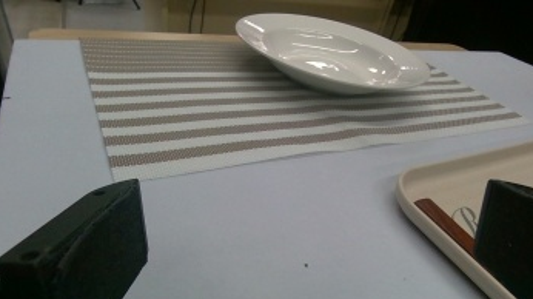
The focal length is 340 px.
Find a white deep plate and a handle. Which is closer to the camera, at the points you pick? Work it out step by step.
White deep plate: pixel (333, 50), depth ≈ 41.5 cm
Handle: pixel (444, 225), depth ≈ 19.4 cm
Comparison: 19.4 < 41.5
Closer: handle
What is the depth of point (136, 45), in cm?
34.8
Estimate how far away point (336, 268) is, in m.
0.17
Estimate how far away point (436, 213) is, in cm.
20.2
